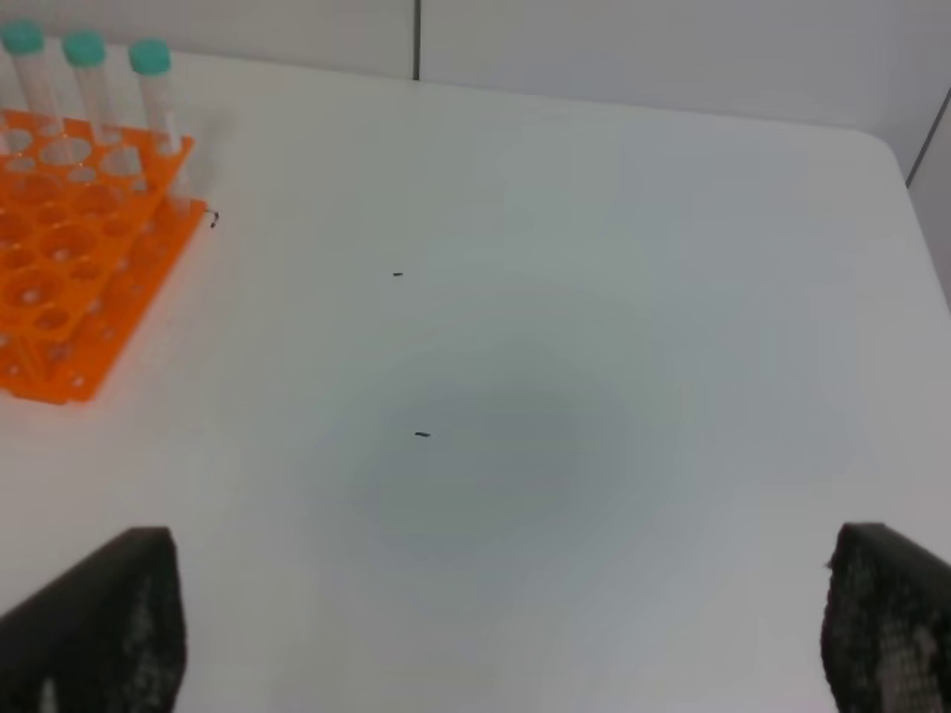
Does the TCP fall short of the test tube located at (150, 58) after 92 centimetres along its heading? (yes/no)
no
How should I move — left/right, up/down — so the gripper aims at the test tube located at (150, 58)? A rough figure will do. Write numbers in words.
sixteen centimetres left / three centimetres up
